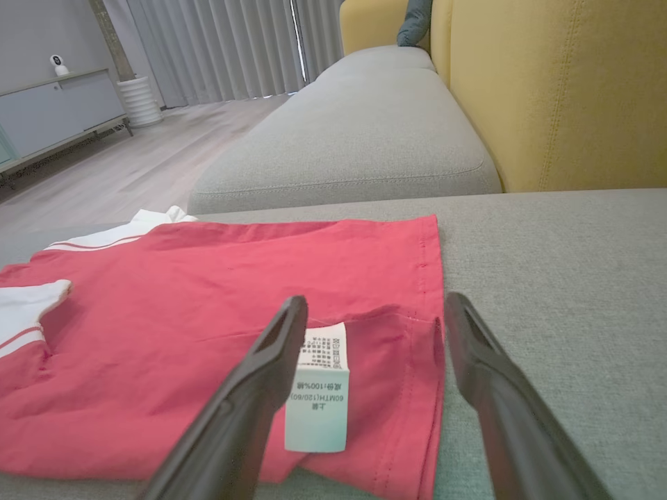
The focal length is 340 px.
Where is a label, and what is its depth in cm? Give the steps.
Location: (317, 389)
Edge pixels: (315, 453), (319, 327)
Size in the image = √((319 − 315)² + (453 − 327)²) = 126 px
Real size ≈ 5.5 cm
Depth = focal length × real size / size in the image = 340 × 5.5 / 126 = 14.8 cm
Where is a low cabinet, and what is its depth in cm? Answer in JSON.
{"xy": [9, 126], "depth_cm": 180.0}
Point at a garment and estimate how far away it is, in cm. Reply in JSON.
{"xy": [203, 313], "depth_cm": 24.4}
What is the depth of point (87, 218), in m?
1.449
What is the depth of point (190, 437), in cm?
6.3
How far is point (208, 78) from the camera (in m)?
3.384
